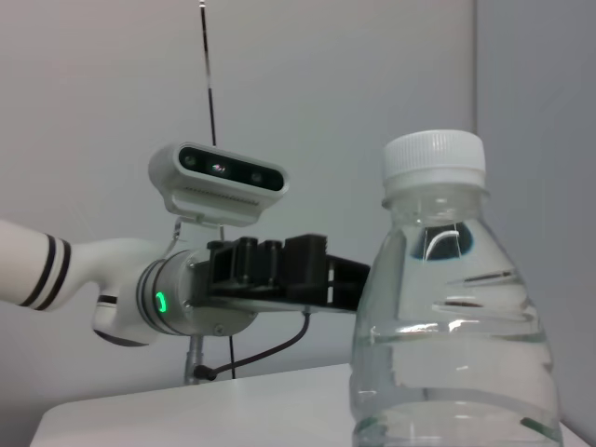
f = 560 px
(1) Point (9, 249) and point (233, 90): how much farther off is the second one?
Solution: 34.6 centimetres
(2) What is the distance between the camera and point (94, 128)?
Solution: 69.7 centimetres
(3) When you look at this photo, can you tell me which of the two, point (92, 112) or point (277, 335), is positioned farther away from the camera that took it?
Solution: point (277, 335)
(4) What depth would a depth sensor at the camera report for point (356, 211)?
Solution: 78.3 centimetres
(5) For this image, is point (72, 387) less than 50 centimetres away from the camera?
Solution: no
